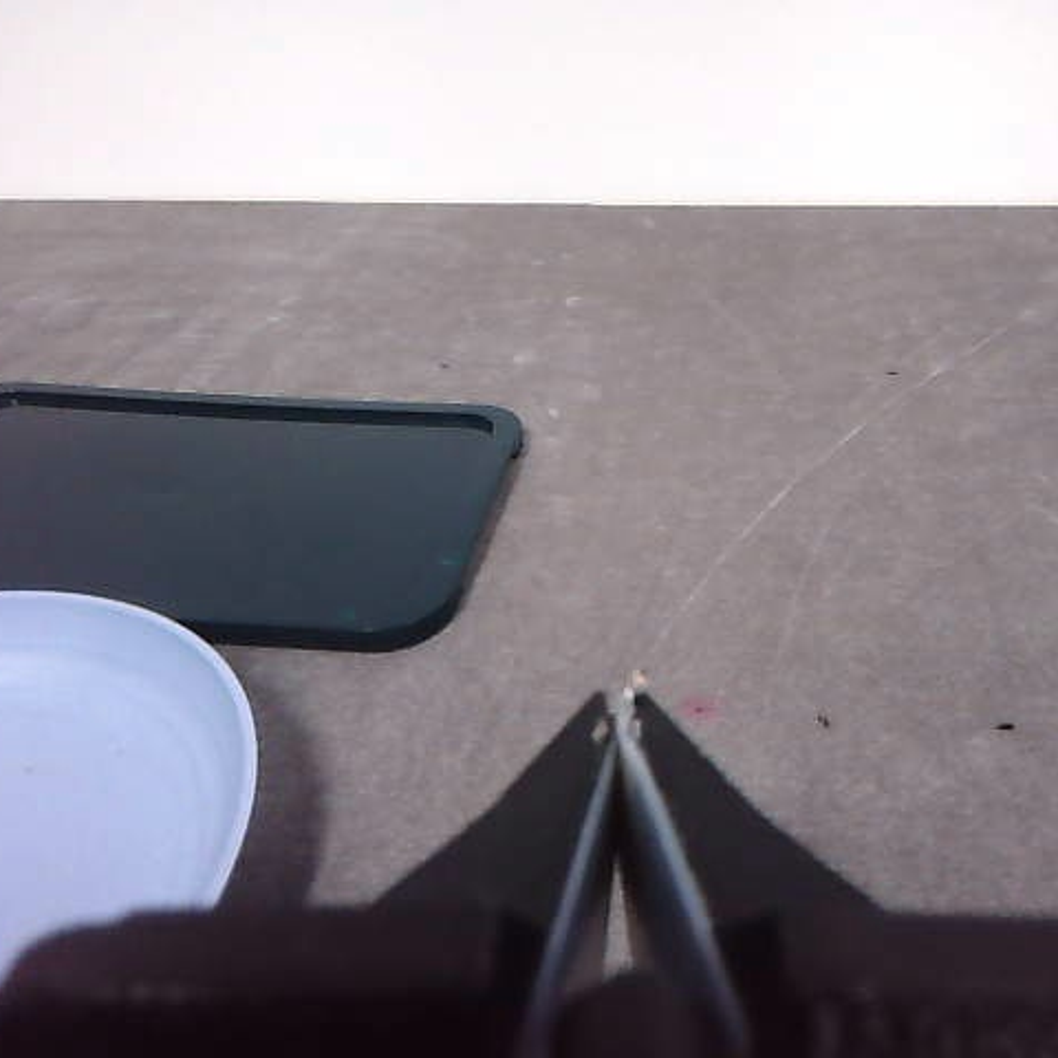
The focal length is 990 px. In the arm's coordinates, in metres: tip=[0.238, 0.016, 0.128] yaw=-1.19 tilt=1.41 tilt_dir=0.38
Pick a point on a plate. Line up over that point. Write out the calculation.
Plate: pixel (51, 748)
Where the gripper would land: below the image
Gap right in the image ≈ -0.163 m
Gap up in the image ≈ 0.127 m
Image right, in the arm's axes = (cos(yaw), sin(yaw)) = (cos(-1.19), sin(-1.19)) = (0.372, -0.928)
Image up, in the arm's axes = (-sin(yaw), cos(yaw)) = (0.928, 0.372)
Move = gap right × image right + gap up × image up = -0.163 × (0.372, -0.928) + 0.127 × (0.928, 0.372) = (0.057, 0.199) m
Target = tip + move = (0.238, 0.016) + (0.057, 0.199) = (0.295, 0.215) m
Length of the move = √(0.057² + 0.199²) = 0.207 m
Already lined up (within 0.02 m)? 0.207 ≥ 0.02, so no
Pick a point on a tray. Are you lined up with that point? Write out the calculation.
Tray: pixel (206, 508)
Where the gripper would land: below the image
Gap right in the image ≈ -0.160 m
Gap up in the image ≈ 0.247 m
Image right, in the arm's axes = (cos(yaw), sin(yaw)) = (cos(-1.19), sin(-1.19)) = (0.372, -0.928)
Image up, in the arm's axes = (-sin(yaw), cos(yaw)) = (0.928, 0.372)
Move = gap right × image right + gap up × image up = -0.160 × (0.372, -0.928) + 0.247 × (0.928, 0.372) = (0.170, 0.240) m
Target = tip + move = (0.238, 0.016) + (0.170, 0.240) = (0.408, 0.256) m
Length of the move = √(0.170² + 0.240²) = 0.294 m
Lined up (within 0.02 m)? 0.294 ≥ 0.02, so no
